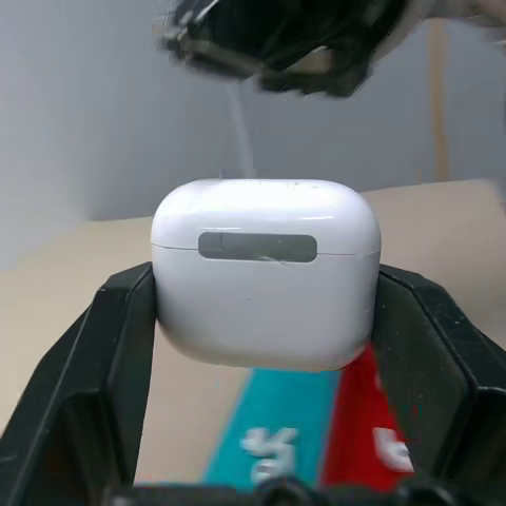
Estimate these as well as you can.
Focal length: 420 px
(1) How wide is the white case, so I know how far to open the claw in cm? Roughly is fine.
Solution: For the white case, the width is 5 centimeters.
